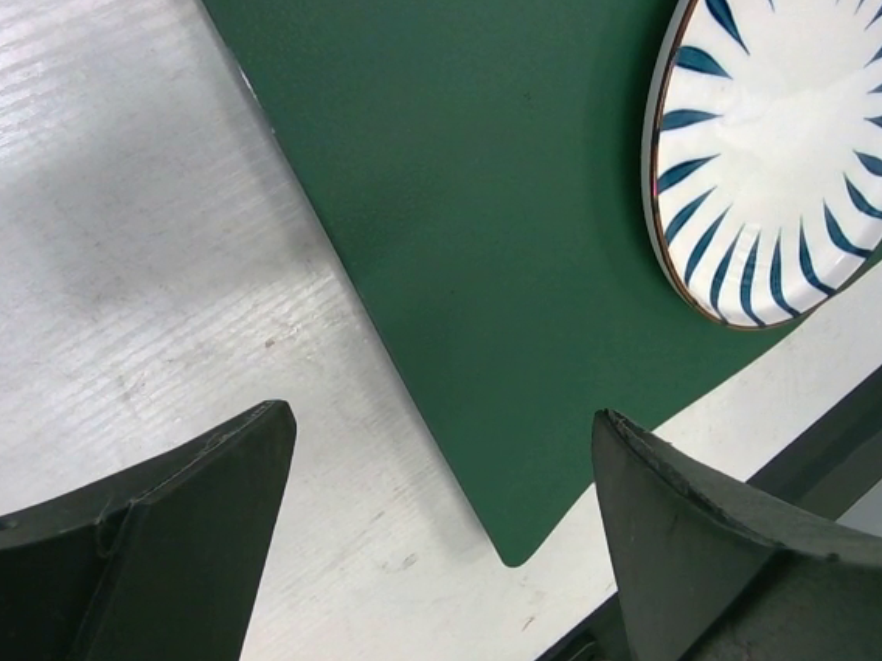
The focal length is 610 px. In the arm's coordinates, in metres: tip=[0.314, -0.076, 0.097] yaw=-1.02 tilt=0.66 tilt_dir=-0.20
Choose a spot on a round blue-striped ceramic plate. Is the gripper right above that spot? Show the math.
Round blue-striped ceramic plate: pixel (803, 84)
Going straight down, the gripper lands at: (338, 313)
Offset right in the picture ≈ 0.221 m
Offset up in the picture ≈ 0.075 m
Picture right, in the arm's axes = (cos(yaw), sin(yaw)) = (cos(-1.02), sin(-1.02)) = (0.523, -0.852)
Picture up, in the arm's axes = (-sin(yaw), cos(yaw)) = (0.852, 0.523)
Move = offset right * picture right + offset up * picture up = 0.221 * (0.523, -0.852) + 0.075 * (0.852, 0.523) = (0.179, -0.149) m
Goal = tip + move = (0.314, -0.076) + (0.179, -0.149) = (0.493, -0.225) m
Distance to move = sqrt(0.179^2 + (-0.149)^2) = 0.233 m
Lined up (within 0.02 m)? 0.233 >= 0.02, so no
